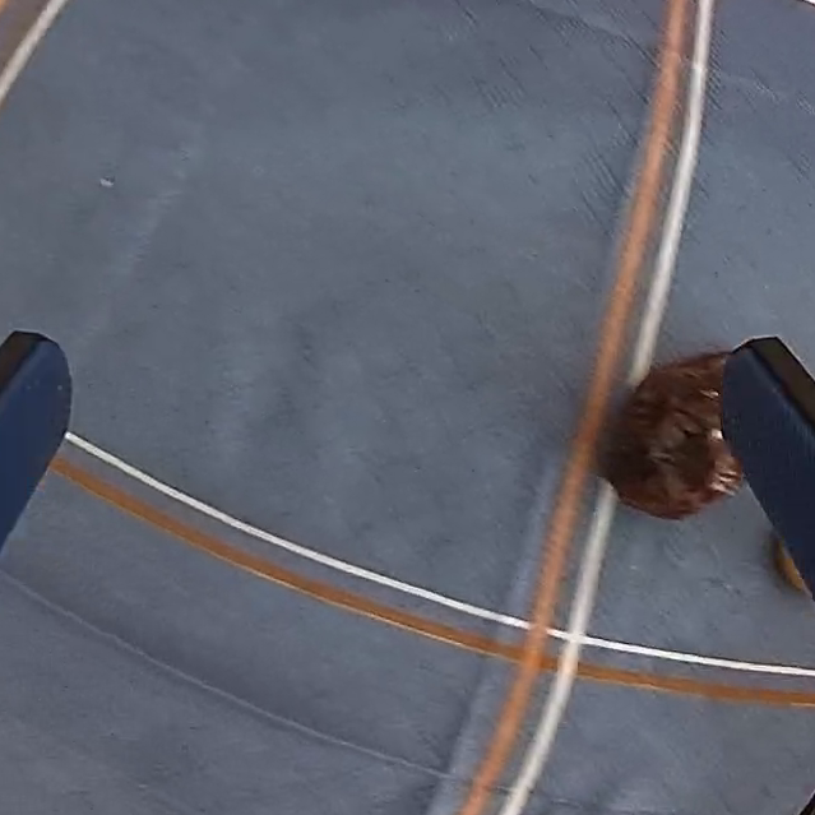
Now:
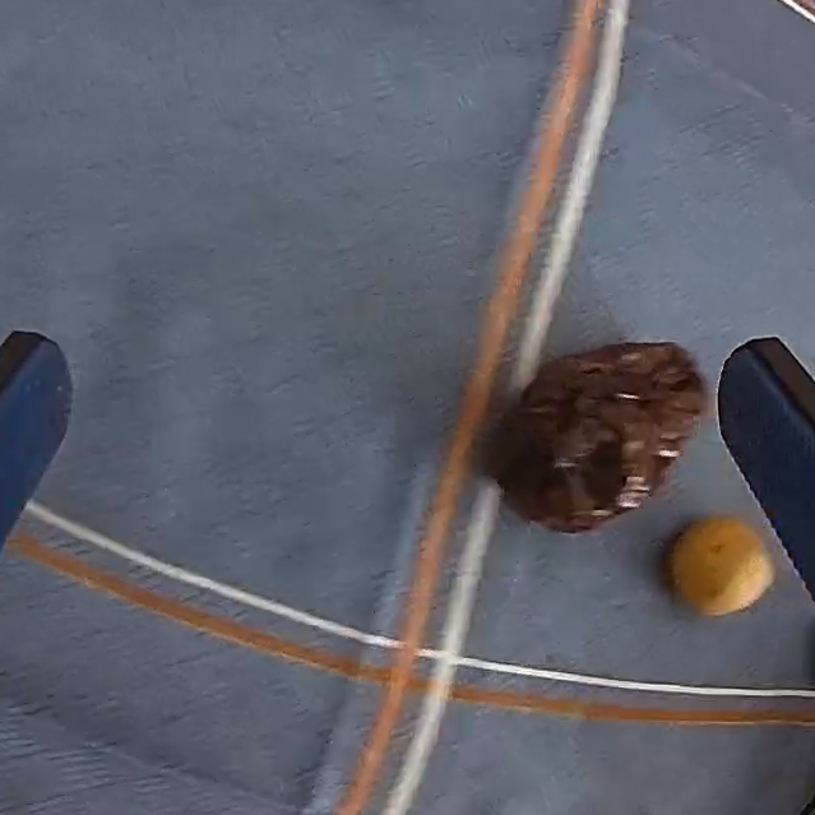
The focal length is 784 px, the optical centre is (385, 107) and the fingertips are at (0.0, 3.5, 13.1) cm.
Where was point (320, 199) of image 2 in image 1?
[445, 254]
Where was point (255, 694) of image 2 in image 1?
[403, 670]
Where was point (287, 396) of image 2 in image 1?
[426, 417]
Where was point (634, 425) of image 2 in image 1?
[716, 417]
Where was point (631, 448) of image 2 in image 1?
[715, 437]
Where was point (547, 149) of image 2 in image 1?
[643, 192]
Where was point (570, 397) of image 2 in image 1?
[662, 398]
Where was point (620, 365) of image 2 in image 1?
[711, 370]
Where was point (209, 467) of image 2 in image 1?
[363, 477]
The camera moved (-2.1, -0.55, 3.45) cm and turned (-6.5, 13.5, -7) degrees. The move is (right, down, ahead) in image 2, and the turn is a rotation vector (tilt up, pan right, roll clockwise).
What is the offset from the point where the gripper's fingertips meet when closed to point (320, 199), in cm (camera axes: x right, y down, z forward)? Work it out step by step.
In image 1: (445, 254)
Lens distortion: small
Corrected for the turn = (445, 254) rotated by (6.5, -13.5, 7) degrees = (247, 159)
Parallax in x = 247 − 320 = -73 px
Pixels from centre = 247 − 385 = -138 px
Depth = (focal length × move right − pixels from centre × move ahead) ÷ parallax = (784 × (-2.1) − (-138) × 3.45) ÷ (-73) = (-1646.4 − (-476.1)) ÷ (-73) = -1170.3 ÷ (-73) = 16.0 cm
Right of the camera = (x − centre x) × depth ÷ focal length = (320 − 385) × 16.0 ÷ 784 = -1.3 cm
Down from the camera = (y − centre y) × depth ÷ focal length = (199 − 107) × 16.0 ÷ 784 = 1.9 cm
From the fingertips = (right, down, depth) − fingertips = (-1.3, 1.9, 16.0) − (0.0, 3.5, 13.1) = (-1.3, -1.6, 2.9) cm
Between the fingers? no
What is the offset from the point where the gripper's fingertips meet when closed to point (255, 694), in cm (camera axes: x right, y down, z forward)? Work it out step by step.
In image 1: (403, 670)
Lens distortion: too large to triangulate
Estimated depth ≈ 12.1 cm
Right of the camera ≈ -2.6 cm
Down from the camera ≈ 11.5 cm
From the fingertips = (right, down, depth) − fingertips = (-2.6, 11.5, 12.1) − (0.0, 3.5, 13.1) = (-2.6, 8.0, -1.0) cm
Between the fingers? no
